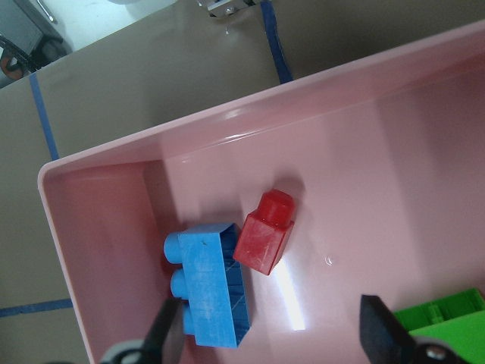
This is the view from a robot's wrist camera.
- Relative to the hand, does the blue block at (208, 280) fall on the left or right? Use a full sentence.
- To center on the blue block at (208, 280), the arm must translate left.
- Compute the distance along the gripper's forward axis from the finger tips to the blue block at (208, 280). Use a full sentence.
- The along-axis distance from the fingertips to the blue block at (208, 280) works out to 0.123 m.
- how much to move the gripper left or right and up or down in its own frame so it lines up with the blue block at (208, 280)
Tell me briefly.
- Go 0.041 m left and 0.037 m down.
